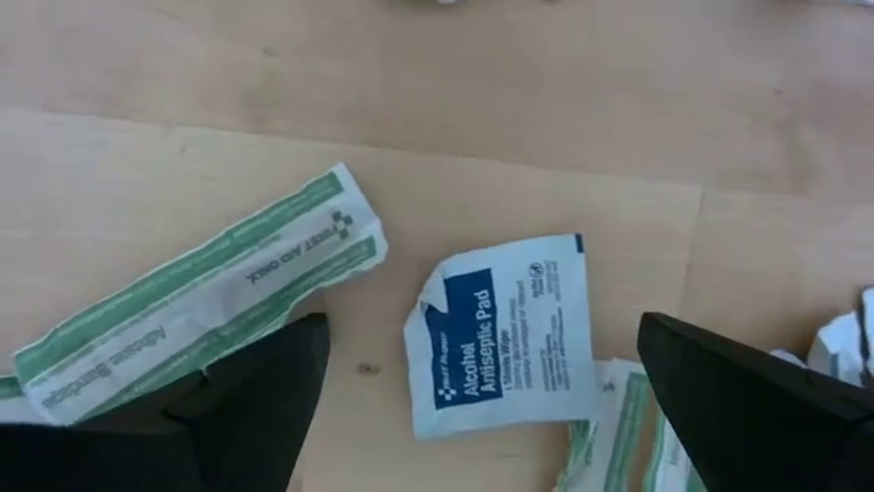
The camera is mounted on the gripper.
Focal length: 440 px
**If the long green-and-white wrapped strip and the square white-and-blue sachet @ 504,335 swapped places, on which side of the square white-and-blue sachet @ 504,335 would the long green-and-white wrapped strip then be in the image, right or left?**
right

**If the long green-and-white wrapped strip is pushed straight away from the square white-and-blue sachet @ 504,335, which way does the long green-and-white wrapped strip slide in the image, right or left?**
left

